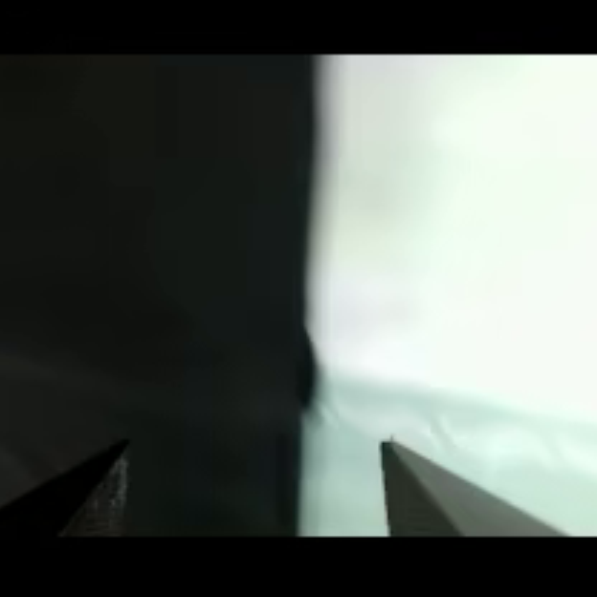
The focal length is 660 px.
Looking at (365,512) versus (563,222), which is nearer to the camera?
(563,222)

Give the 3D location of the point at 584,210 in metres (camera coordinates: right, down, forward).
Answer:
(0.072, -0.022, 0.175)

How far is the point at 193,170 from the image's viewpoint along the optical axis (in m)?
0.20

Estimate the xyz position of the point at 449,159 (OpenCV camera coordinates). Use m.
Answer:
(0.039, -0.036, 0.176)

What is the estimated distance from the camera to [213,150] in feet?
0.64

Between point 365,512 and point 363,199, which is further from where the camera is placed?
point 365,512

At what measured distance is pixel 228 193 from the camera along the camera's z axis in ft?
0.67

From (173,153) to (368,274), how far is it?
0.07 m

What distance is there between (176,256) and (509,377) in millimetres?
115

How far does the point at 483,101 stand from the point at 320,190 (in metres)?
0.05

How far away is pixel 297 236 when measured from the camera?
0.672 ft

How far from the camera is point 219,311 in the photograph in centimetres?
23.2

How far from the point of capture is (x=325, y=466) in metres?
0.26

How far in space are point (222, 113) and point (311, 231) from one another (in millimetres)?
43

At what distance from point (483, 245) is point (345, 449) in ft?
0.34

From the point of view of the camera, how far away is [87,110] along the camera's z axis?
0.20 meters

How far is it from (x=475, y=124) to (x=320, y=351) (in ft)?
0.30

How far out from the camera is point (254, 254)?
0.21 metres

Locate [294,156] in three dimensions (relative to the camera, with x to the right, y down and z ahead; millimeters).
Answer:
(-1, -40, 190)

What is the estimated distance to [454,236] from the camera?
0.619 ft
